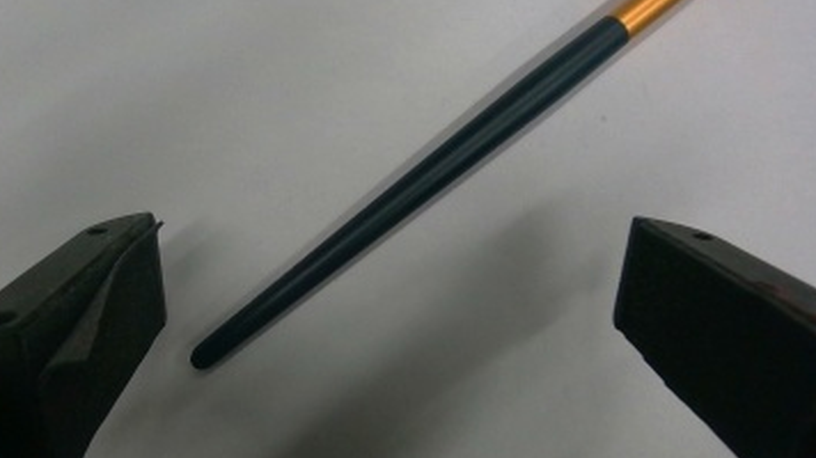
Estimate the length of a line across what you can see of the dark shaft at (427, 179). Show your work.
Actual size ~ 11.3 cm
Edge pixels: (193, 365), (622, 25)
Size in the image = sqrt((622 - 193)**2 + (365 - 25)**2) = 547 px
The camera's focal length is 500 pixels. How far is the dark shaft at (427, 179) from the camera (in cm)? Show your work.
Distance = focal length * actual size / size in the image = 500 * 11.3 / 547 = 10.3 cm
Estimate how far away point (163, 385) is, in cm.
10.3
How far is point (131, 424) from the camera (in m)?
0.10
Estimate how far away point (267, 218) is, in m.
0.10
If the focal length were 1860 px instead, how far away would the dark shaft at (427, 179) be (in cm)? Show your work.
Distance = focal length * actual size / size in the image = 1860 * 11.3 / 547 = 38.4 cm
